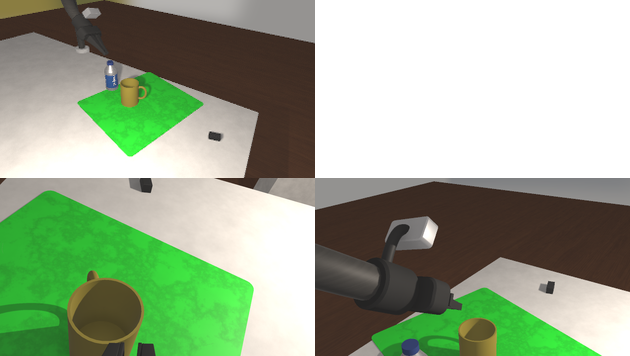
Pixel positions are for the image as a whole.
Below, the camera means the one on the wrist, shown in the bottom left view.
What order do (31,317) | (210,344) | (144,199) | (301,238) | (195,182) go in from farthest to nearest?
(195,182) → (301,238) → (144,199) → (210,344) → (31,317)

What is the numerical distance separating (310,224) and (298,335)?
1.171ft

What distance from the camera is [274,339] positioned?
1.421ft

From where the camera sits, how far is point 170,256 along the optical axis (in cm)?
49.6

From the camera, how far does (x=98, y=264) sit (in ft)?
1.47

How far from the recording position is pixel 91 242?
475mm

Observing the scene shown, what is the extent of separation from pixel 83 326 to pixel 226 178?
2174mm

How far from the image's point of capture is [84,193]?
559mm

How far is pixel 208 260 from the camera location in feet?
1.69

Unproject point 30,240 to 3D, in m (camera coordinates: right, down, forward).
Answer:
(-0.211, -0.045, 0.448)

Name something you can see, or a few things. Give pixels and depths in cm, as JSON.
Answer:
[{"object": "block", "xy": [146, 185], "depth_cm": 59.3}, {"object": "mug", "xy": [103, 316], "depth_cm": 36.9}]

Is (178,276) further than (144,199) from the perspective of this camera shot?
No

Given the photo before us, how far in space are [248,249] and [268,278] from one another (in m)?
0.07

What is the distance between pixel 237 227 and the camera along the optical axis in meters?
0.60

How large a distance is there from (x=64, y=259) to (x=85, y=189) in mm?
202

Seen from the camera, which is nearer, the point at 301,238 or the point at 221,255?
the point at 221,255

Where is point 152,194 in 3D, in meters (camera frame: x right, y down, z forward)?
(-0.012, -0.163, 0.609)

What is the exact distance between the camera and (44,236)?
459 mm
